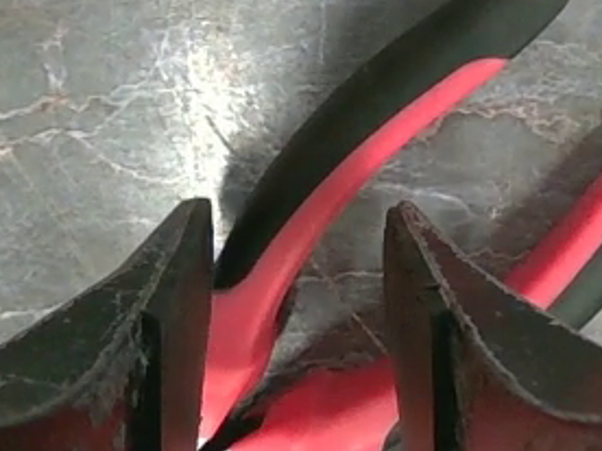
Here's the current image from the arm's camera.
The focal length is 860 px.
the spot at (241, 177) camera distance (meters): 0.16
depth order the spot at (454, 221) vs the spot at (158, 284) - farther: spot at (454, 221)
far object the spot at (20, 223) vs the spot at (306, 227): spot at (20, 223)
